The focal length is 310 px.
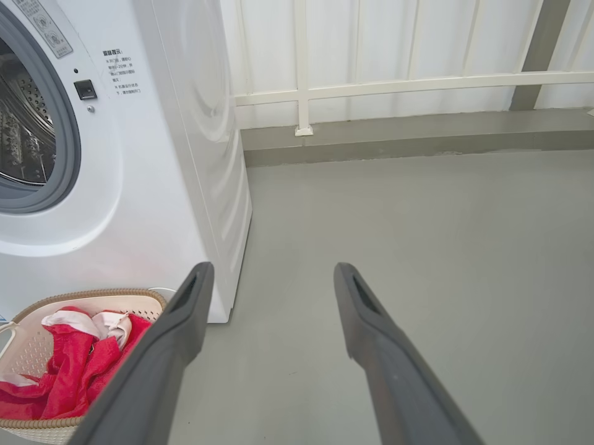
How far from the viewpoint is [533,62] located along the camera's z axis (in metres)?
1.225

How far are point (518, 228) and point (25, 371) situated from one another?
1128mm

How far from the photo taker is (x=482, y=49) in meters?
1.210

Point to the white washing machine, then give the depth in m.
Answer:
(158, 173), 0.399 m

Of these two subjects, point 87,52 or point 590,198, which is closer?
point 87,52

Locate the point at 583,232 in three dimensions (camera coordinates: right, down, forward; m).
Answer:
(0.717, 0.024, 0.814)

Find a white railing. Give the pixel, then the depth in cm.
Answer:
(424, 81), 119.5 cm

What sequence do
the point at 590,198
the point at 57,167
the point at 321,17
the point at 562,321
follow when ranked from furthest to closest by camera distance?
the point at 321,17, the point at 590,198, the point at 562,321, the point at 57,167

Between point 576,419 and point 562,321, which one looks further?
point 562,321

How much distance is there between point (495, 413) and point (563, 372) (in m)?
0.152

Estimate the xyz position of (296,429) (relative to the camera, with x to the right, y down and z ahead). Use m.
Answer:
(0.000, 0.320, 0.471)

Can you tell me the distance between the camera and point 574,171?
1042 millimetres

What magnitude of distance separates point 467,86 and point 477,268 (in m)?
0.838

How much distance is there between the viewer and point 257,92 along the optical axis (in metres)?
1.207

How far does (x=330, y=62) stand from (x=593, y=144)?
40.44 inches

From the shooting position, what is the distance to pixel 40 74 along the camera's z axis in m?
0.331

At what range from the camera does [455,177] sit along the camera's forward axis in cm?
105.3

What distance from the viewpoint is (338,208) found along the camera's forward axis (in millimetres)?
950

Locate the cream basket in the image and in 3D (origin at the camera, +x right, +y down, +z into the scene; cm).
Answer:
(34, 348), at (-48.0, 23.4, 49.9)

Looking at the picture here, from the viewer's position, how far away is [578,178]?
1.005 metres
